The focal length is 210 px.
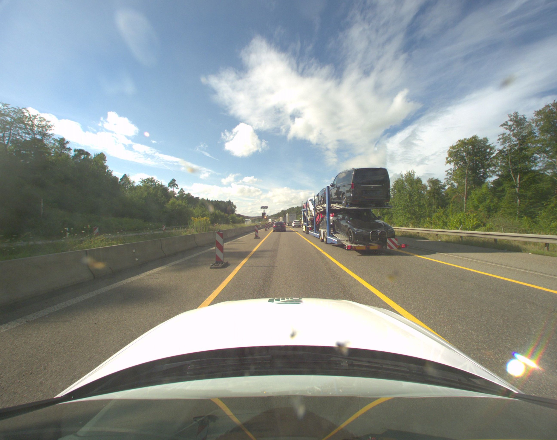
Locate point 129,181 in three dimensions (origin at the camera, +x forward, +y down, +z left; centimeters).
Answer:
(6207, -1092, 4560)

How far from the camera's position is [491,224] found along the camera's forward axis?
65.9 feet

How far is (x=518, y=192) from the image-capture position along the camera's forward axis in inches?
1936

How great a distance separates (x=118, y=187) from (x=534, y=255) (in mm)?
73816

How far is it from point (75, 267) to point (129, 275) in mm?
1212

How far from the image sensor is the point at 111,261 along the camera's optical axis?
6.65 m

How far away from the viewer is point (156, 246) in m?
9.07

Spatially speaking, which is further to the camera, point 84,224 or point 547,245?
point 84,224

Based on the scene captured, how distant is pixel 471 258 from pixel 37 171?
68222 mm

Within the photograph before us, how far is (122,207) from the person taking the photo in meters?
52.2

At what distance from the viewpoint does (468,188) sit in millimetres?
61424

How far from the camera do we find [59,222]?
25681 mm

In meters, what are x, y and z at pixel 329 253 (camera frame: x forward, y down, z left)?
(9.26, 1.53, -2.11)

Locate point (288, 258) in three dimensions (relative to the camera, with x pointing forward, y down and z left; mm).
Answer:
(8345, 1568, -262)

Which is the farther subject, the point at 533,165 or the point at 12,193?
the point at 533,165

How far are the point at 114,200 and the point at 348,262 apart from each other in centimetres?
6260

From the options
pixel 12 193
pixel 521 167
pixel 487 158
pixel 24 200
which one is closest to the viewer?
pixel 12 193

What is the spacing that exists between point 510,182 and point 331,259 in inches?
2675

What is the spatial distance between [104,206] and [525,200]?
3311 inches

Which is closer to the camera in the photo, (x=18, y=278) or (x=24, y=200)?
(x=18, y=278)

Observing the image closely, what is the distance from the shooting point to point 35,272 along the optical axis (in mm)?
4622

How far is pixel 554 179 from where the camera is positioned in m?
43.1

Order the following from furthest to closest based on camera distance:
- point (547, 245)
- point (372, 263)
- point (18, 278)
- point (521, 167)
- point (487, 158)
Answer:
1. point (487, 158)
2. point (521, 167)
3. point (547, 245)
4. point (372, 263)
5. point (18, 278)
